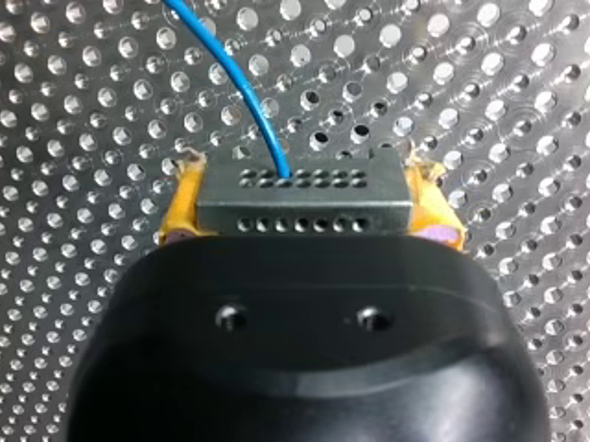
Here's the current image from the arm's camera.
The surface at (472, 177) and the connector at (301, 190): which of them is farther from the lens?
the surface at (472, 177)
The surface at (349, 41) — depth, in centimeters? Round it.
24 cm
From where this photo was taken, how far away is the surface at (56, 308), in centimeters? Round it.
35 cm
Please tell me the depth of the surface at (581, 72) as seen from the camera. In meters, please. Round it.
0.23 m
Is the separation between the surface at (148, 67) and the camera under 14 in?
yep
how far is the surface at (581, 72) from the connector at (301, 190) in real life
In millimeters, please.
174 mm
